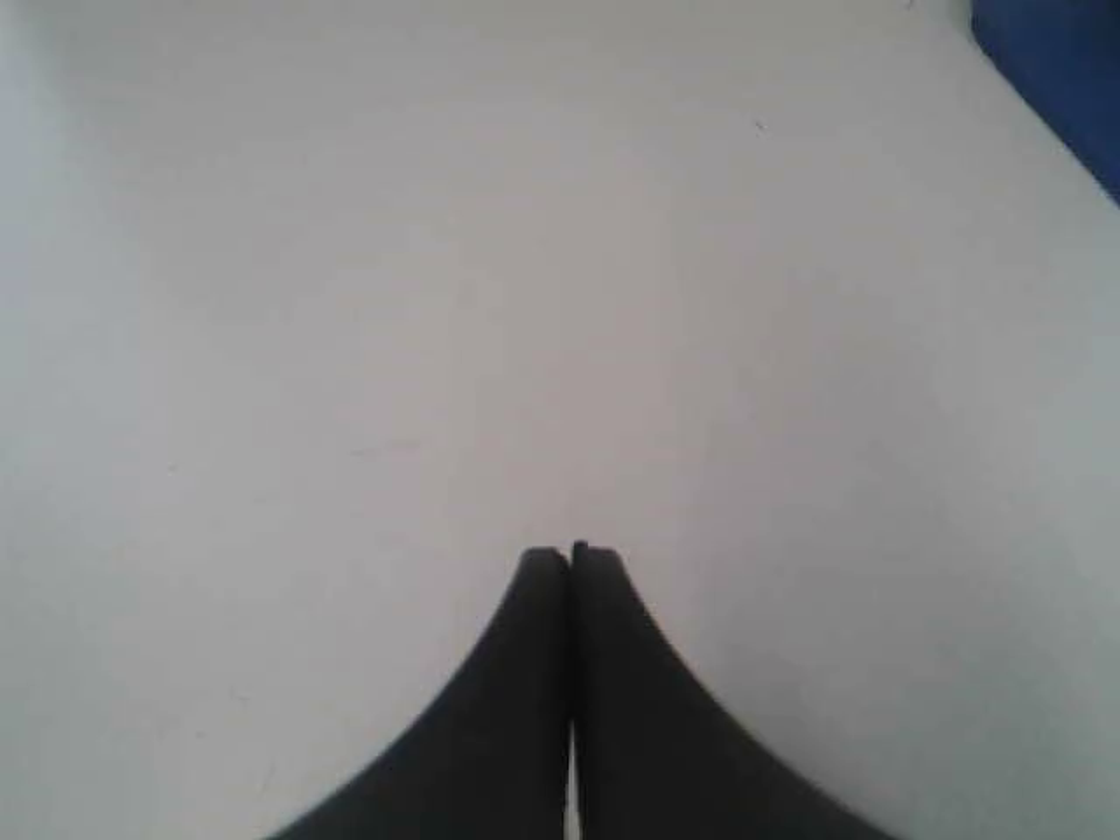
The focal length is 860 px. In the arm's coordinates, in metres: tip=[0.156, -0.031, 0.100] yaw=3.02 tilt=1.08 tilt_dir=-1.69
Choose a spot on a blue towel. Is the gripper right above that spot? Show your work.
Blue towel: at (1056, 48)
Going straight down, the gripper lands at: (564, 827)
Error right in the picture ≈ 0.225 m
Error up in the picture ≈ 0.321 m
Picture right, in the arm's axes = (cos(yaw), sin(yaw)) = (cos(3.02), sin(3.02)) = (-0.993, 0.121)
Picture up, in the arm's axes = (-sin(yaw), cos(yaw)) = (-0.121, -0.993)
Move = error right × picture right + error up × picture up = 0.225 × (-0.993, 0.121) + 0.321 × (-0.121, -0.993) = (-0.262, -0.292) m
New position = tip + move = (0.156, -0.031) + (-0.262, -0.292) = (-0.106, -0.323) m
Length of the move = √((-0.262)² + (-0.292)²) = 0.392 m
Lined up (within 0.02 m)? 0.392 ≥ 0.02, so no
